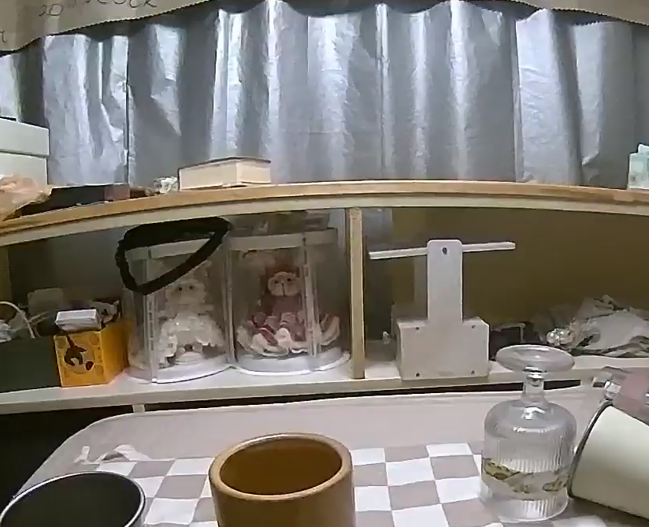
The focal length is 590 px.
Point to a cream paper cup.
[645, 476]

